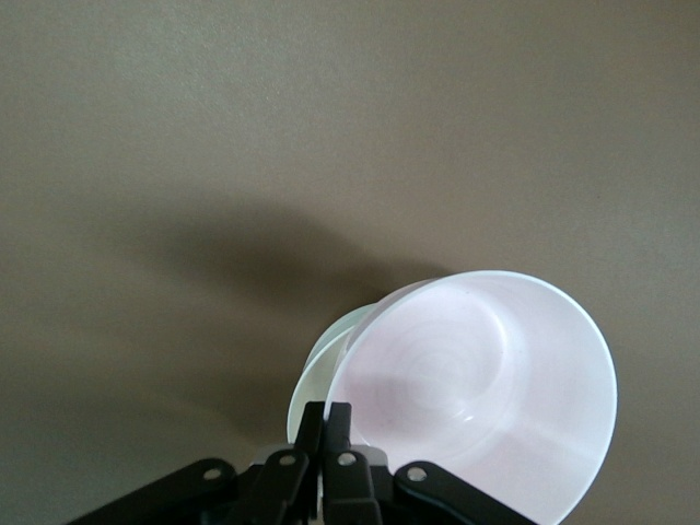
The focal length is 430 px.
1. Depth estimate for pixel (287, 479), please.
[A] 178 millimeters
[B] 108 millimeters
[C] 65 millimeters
B
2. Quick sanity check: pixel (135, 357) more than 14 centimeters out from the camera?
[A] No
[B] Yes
B
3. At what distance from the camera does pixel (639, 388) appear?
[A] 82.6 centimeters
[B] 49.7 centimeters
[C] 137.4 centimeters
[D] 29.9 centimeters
D
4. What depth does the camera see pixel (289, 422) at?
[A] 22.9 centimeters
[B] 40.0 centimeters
A
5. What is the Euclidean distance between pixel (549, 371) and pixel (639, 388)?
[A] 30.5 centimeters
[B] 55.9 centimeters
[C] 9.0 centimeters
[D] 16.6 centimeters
D
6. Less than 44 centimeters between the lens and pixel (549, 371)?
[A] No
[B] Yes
B
